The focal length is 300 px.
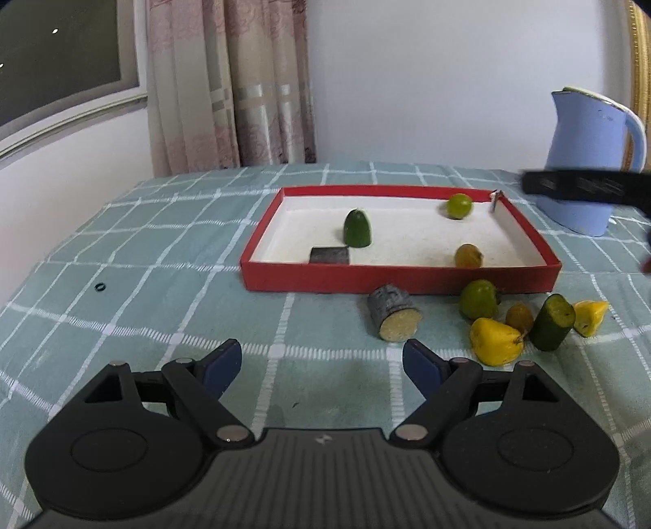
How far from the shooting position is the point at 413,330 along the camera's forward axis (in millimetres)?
224

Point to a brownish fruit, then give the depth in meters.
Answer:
[469, 255], 0.274 meters

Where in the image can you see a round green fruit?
[460,207]

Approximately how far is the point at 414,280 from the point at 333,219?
16.9cm

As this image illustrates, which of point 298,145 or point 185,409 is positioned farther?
point 298,145

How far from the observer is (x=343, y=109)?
116.5cm

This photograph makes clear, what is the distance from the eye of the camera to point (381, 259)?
0.32 meters

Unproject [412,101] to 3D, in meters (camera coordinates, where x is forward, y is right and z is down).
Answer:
(1.050, 0.362, -0.677)

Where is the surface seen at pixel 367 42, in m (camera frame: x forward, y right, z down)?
(0.958, 0.180, -0.910)

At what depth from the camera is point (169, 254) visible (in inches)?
13.71

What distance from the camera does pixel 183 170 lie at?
798 mm

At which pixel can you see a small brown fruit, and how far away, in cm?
(519, 318), 20.9 cm

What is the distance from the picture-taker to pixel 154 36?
572mm

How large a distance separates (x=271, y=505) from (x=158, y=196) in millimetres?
607

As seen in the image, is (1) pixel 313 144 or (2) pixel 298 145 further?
(1) pixel 313 144

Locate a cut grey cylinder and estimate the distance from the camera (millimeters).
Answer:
[392,314], 211 millimeters

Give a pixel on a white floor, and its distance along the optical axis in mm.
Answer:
(410, 241), 342 mm

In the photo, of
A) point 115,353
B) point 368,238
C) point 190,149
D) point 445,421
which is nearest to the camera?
point 445,421

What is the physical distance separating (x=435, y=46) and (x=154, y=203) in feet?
3.68

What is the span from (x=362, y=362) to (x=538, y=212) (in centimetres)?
42.6

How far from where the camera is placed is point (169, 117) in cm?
71.5

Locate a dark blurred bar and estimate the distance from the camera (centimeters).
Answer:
(577,187), 12.5 centimeters

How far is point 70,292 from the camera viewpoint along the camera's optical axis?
0.958ft
